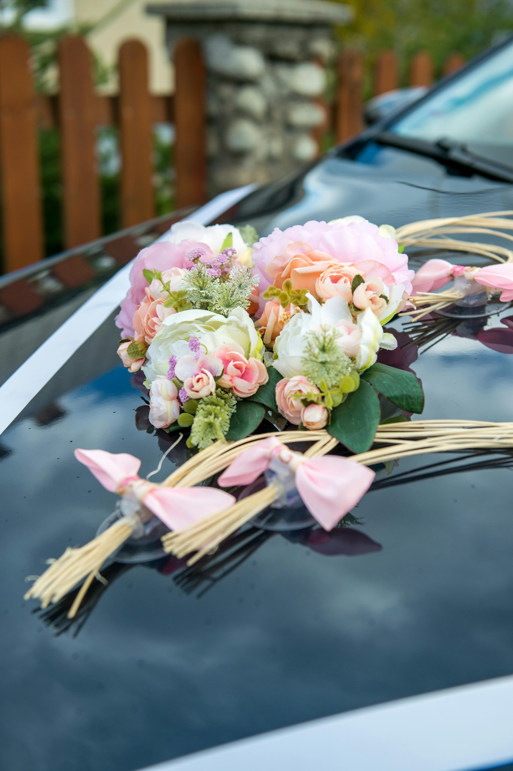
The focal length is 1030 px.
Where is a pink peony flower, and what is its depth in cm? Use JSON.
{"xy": [339, 249], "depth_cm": 99.0}
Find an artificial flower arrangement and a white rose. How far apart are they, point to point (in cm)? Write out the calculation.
Artificial flower arrangement: at (269, 330), depth ≈ 97.6 cm
White rose: at (206, 335), depth ≈ 93.2 cm
Difference in the image plane ≈ 5.8 cm
Depth difference = 97.6 - 93.2 = 4.4 cm
Total distance = sqrt(difference in the image plane^2 + depth difference^2) = sqrt(5.8^2 + 4.4^2) = 7.3 cm
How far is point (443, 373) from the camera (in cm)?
98.3
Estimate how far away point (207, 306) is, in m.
0.971
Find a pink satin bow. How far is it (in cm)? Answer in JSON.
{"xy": [312, 478], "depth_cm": 82.7}
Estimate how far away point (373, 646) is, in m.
0.742
